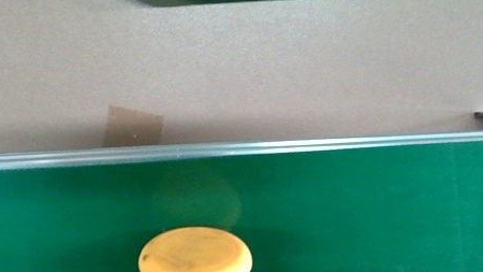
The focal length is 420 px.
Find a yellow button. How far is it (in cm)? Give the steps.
Position in the image: (193, 263)
Edges: (138, 263), (251, 263)
Span in the image = 251 - 138 = 113 px
Real span ≈ 3.8 cm
Distance = focal length * real span / span in the image = 420 * 3.8 / 113 = 14.1 cm
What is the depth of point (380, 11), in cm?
21.3
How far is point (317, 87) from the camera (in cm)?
22.0
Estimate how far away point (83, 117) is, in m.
0.218
